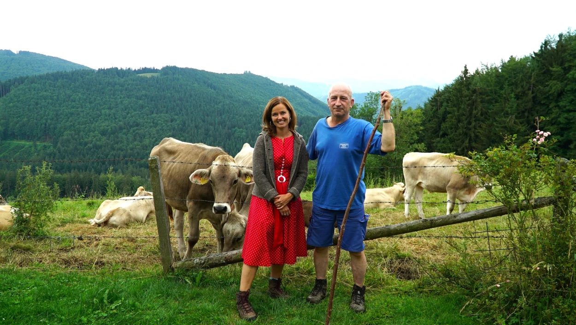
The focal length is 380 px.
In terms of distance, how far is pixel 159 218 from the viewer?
4.62 metres

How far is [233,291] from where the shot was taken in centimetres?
436

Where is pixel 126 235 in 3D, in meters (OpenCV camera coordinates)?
(-3.04, 1.38, 7.23)

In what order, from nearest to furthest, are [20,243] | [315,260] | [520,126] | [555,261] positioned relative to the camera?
[555,261]
[315,260]
[20,243]
[520,126]

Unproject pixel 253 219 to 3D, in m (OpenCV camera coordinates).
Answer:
(-0.35, 0.58, 3.89)

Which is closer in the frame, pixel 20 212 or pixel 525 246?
pixel 525 246

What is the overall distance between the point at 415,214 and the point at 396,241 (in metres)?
3.76

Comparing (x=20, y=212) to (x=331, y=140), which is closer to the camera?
(x=331, y=140)

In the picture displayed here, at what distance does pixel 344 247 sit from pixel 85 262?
3750 mm

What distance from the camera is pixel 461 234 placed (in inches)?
268

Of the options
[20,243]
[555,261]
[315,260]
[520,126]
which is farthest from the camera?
[520,126]

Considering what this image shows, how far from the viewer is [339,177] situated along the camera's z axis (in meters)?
3.80

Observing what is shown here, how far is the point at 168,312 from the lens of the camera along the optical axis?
149 inches

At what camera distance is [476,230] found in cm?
722

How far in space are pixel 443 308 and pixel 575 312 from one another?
1.13 m

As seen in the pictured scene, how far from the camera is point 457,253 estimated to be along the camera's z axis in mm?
5648

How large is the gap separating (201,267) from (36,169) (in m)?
3.84

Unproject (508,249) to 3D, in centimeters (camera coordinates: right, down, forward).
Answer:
(229, 91, 398)

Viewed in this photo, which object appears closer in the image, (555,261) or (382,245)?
(555,261)

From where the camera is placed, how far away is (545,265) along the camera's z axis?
11.0 feet

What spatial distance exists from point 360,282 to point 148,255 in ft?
11.4

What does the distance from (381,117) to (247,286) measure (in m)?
2.13

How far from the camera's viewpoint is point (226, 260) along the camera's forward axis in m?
4.54
